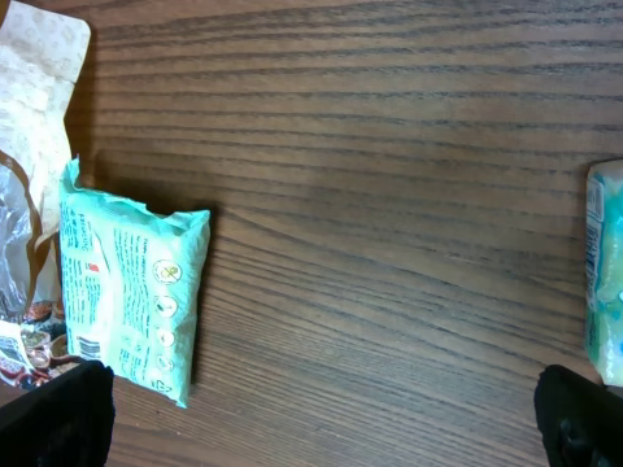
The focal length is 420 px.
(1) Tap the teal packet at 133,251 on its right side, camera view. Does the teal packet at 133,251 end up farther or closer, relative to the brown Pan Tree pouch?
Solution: closer
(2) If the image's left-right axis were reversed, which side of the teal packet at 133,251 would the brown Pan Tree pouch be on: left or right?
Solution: right
